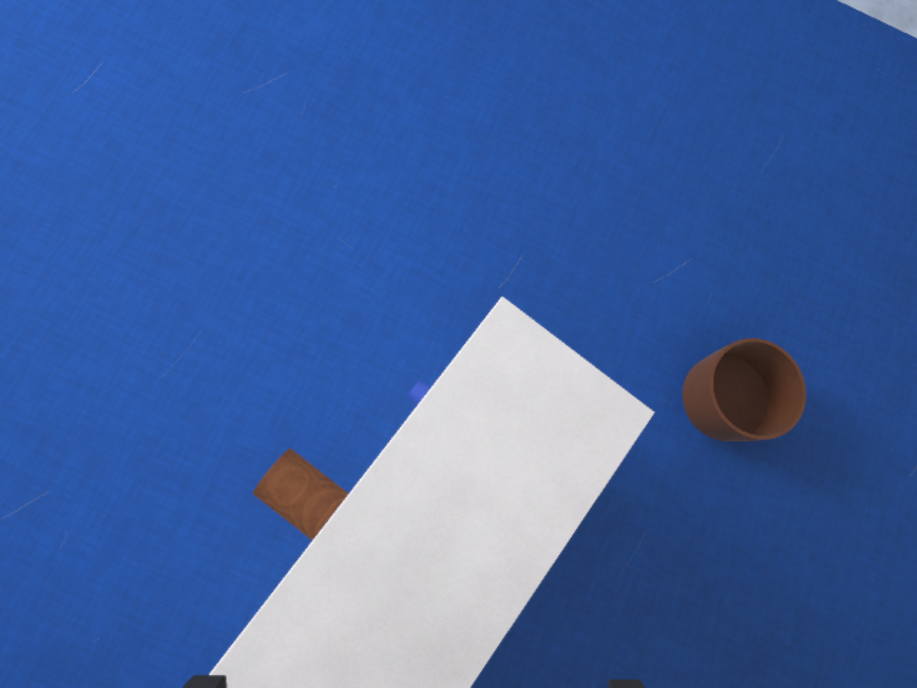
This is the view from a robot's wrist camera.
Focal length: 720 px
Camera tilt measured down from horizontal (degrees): 76
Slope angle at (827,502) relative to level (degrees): 0
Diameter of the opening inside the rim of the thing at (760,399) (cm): 5
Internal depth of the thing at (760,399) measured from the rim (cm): 3
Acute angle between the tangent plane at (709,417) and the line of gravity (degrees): 2
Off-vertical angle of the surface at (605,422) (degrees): 90
